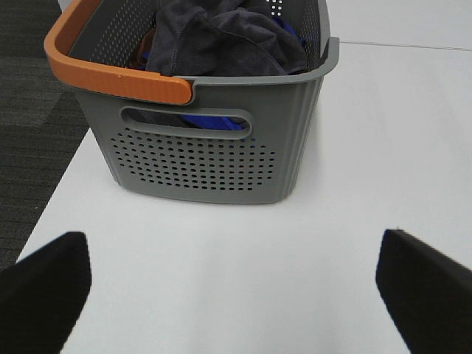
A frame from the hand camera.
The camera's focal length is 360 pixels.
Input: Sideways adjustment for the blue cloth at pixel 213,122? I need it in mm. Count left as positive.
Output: 21
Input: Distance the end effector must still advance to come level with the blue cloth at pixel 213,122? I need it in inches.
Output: 13.2
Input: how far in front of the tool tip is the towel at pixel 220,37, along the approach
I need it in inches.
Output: 14.3
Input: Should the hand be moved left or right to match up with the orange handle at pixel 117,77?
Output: left
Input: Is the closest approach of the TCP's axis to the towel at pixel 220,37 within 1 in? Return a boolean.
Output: False
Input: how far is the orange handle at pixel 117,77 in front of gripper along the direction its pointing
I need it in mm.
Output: 199
